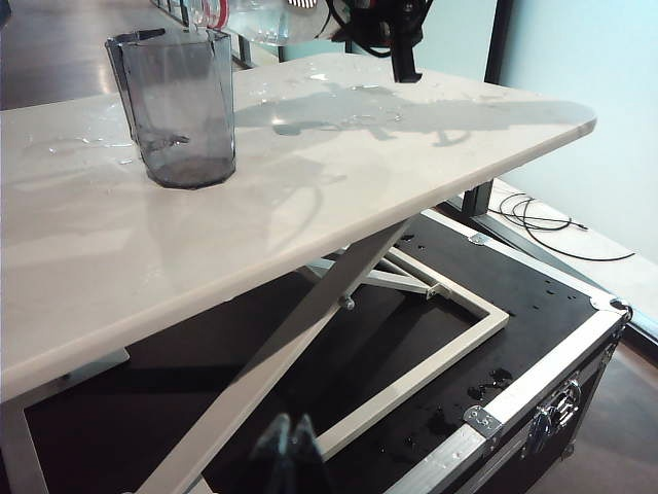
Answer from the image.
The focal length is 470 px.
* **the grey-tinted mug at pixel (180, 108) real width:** 8cm.
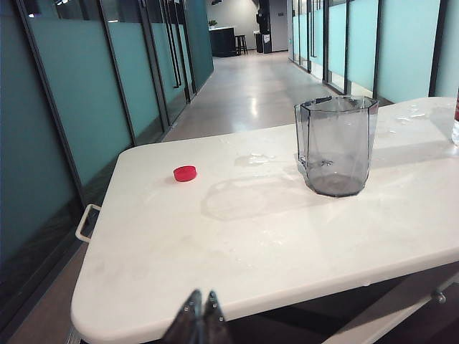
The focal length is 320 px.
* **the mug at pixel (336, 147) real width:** 9cm.
